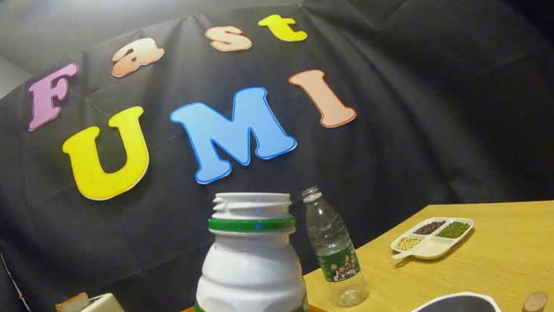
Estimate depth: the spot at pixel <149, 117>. roughly 0.752 meters
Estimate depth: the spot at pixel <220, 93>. roughly 0.834 meters
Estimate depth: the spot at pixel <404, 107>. roughly 0.876 meters
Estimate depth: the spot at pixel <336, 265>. roughly 0.263 meters
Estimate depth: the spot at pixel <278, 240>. roughly 0.093 meters
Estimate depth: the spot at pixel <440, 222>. roughly 0.426 meters
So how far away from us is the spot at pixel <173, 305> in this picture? roughly 0.544 meters
